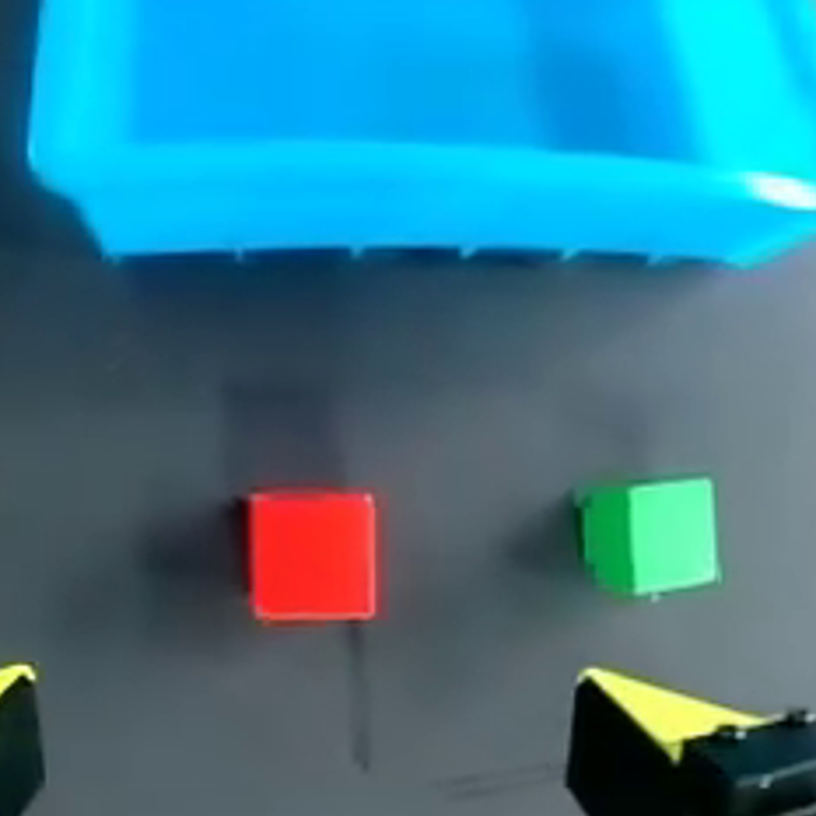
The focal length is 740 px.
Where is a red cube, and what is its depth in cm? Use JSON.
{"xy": [313, 551], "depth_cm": 17.5}
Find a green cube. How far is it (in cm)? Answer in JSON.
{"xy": [646, 537], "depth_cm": 18.4}
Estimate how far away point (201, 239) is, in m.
0.196
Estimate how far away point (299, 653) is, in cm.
20.0
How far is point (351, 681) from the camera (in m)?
0.200
